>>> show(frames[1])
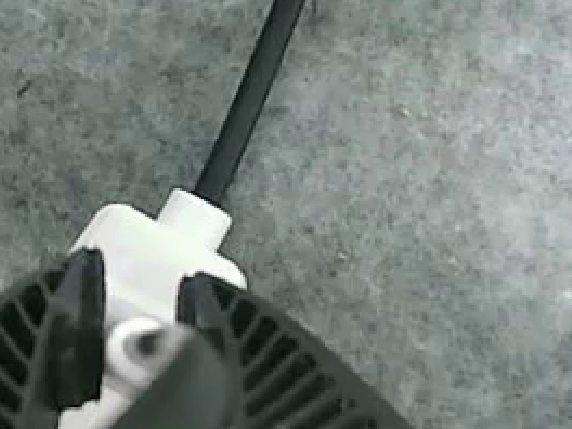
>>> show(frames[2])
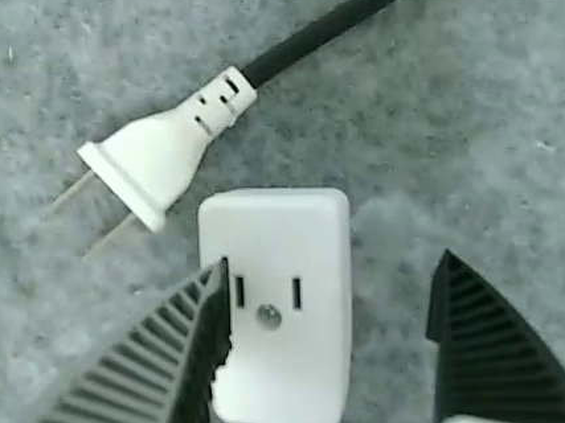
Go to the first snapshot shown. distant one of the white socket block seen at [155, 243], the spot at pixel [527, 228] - the spot at pixel [527, 228]
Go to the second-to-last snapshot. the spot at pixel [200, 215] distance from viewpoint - 15.5 cm
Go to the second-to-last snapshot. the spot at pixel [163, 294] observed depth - 14.3 cm
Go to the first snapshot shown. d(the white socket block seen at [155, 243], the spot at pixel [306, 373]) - 4.7 cm
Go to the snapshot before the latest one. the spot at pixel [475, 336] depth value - 17.5 cm
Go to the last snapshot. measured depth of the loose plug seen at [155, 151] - 12.4 cm
